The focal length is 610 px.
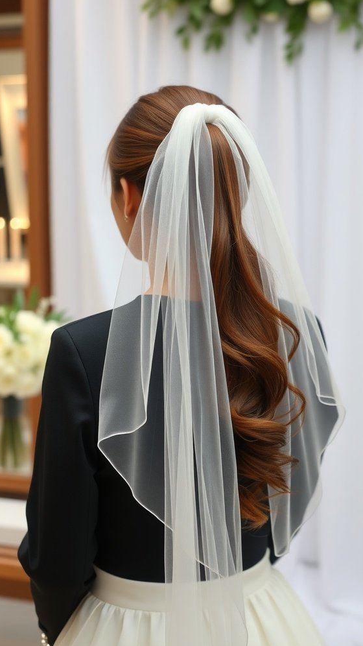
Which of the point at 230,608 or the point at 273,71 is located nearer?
the point at 230,608

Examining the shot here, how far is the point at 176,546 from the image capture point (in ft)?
2.38

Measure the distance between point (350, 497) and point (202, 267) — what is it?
120 cm

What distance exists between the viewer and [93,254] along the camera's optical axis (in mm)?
1786

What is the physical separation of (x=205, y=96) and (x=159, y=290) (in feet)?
0.90

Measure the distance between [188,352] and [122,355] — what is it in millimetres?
80

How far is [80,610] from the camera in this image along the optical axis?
0.89 metres

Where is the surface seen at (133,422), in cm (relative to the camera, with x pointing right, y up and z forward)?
(-6, -12, 72)

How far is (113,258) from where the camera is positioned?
182 centimetres

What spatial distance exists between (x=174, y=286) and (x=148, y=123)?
21 centimetres

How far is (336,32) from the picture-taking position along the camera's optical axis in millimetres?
1567

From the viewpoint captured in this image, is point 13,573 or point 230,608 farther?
point 13,573

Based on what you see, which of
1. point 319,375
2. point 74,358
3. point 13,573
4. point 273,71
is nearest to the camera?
point 74,358

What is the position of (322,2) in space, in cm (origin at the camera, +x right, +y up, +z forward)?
(35, 80, 151)

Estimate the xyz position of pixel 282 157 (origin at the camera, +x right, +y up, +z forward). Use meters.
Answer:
(0.28, 0.45, 1.65)

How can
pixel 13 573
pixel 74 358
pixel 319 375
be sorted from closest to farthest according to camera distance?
pixel 74 358
pixel 319 375
pixel 13 573

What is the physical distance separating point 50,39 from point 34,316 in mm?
884

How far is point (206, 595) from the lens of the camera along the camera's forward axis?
30.6 inches

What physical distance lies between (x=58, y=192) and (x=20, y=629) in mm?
1215

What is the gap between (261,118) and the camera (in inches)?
66.7

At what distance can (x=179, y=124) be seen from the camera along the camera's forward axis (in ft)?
2.33

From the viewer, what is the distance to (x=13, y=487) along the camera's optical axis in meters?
1.64

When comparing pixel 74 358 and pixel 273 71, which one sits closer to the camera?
pixel 74 358
